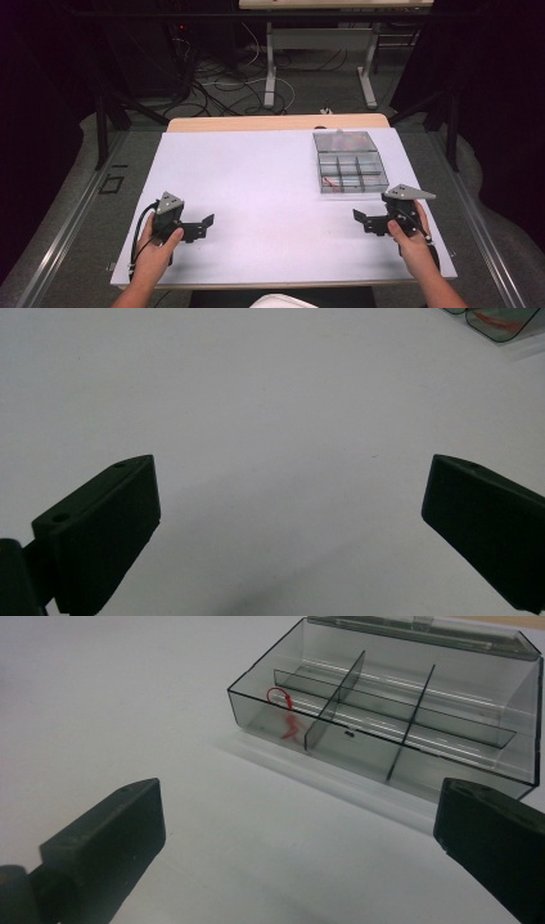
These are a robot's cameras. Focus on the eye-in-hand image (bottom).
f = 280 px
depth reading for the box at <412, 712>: 22cm
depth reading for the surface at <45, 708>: 28cm
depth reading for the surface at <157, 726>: 25cm
